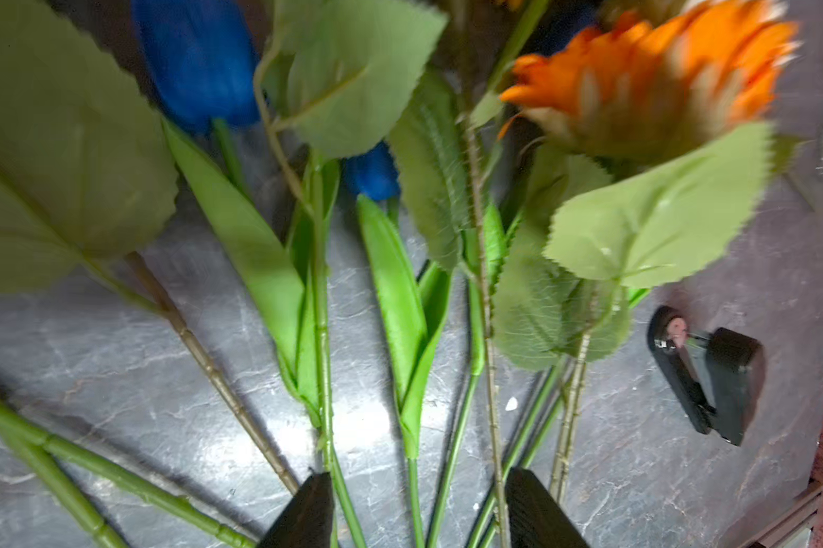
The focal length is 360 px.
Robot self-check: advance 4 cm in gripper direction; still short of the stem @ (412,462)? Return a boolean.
true

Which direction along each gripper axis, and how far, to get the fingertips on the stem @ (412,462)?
left by 0.4 cm, then down by 7.0 cm, then forward by 6.3 cm

